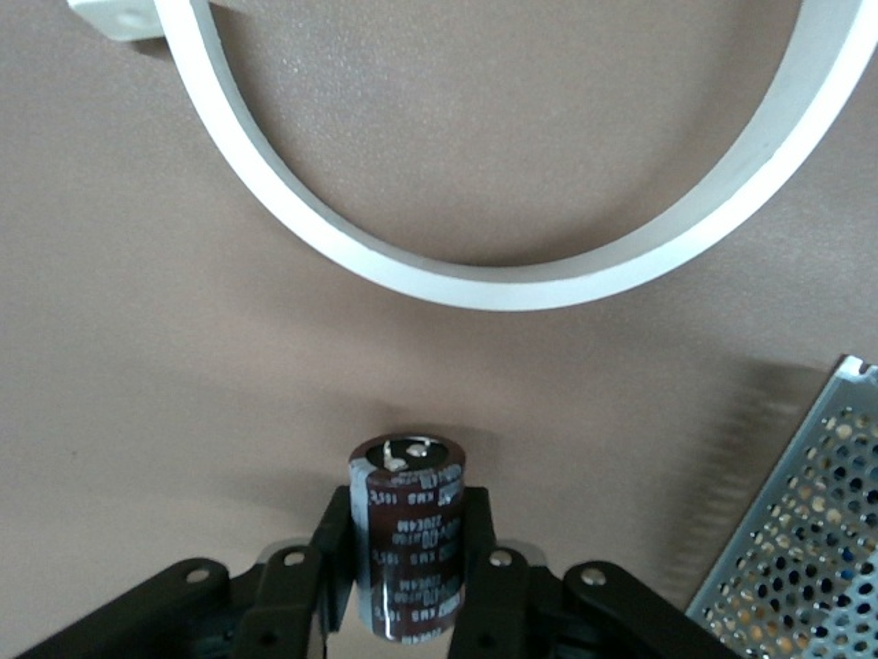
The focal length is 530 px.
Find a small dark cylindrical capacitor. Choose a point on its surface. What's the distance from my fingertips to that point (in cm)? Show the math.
Where the fingertips would meet: pixel (410, 536), depth ≈ 16.4 cm
Small dark cylindrical capacitor: pixel (406, 477), depth ≈ 12.5 cm
Forward = object depth − fingertip depth = 12.5 − 16.4 = -3.9 cm
Right of the fingertips ≈ 0.2 cm
Down from the fingertips ≈ -2.9 cm
Straight-line distance = √(forward² + right² + down²) = √((-3.9)² + 0.2² + (-2.9)²) = 4.9 cm
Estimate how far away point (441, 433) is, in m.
0.166
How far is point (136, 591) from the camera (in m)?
0.105
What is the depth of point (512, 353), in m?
0.159
